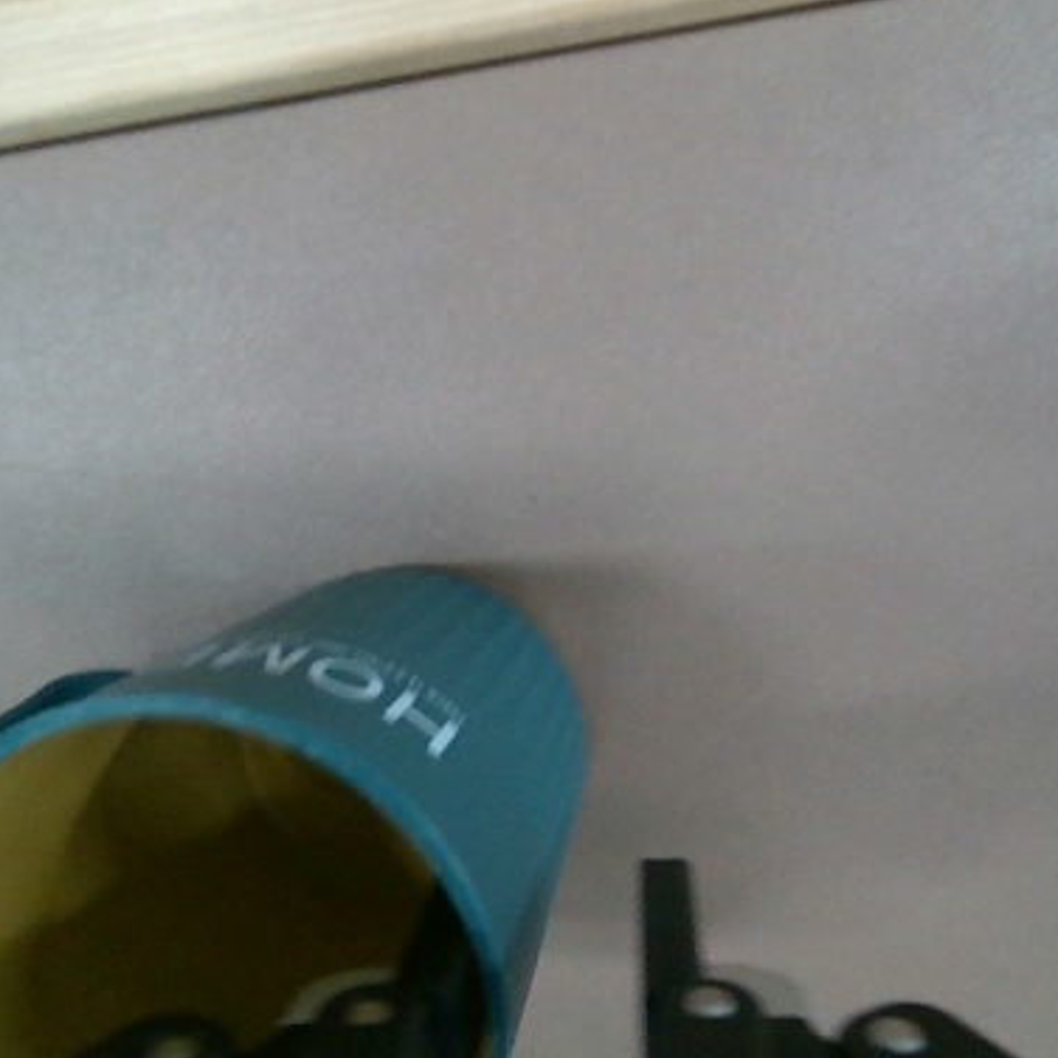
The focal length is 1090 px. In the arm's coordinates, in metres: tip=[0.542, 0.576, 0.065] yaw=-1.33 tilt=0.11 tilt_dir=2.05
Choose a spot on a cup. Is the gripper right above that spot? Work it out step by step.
Cup: at (263, 828)
Spot straight below the gripper: (562, 918)
Error right in the image ≈ -0.068 m
Error up in the image ≈ -0.007 m (measured in the arm's xy plane; from this camera angle, the point appears above the landing spot)
Image right, in the arm's axes = (cos(yaw), sin(yaw)) = (cos(-1.33), sin(-1.33)) = (0.238, -0.971)
Image up, in the arm's axes = (-sin(yaw), cos(yaw)) = (0.971, 0.238)
Move = error right × image right + error up × image up = -0.068 × (0.238, -0.971) + (-0.007) × (0.971, 0.238) = (-0.023, 0.064) m
New position = tip + move = (0.542, 0.576) + (-0.023, 0.064) = (0.519, 0.640) m
Length of the move = √((-0.023)² + 0.064²) = 0.068 m
Lined up (within 0.02 m)? 0.068 ≥ 0.02, so no
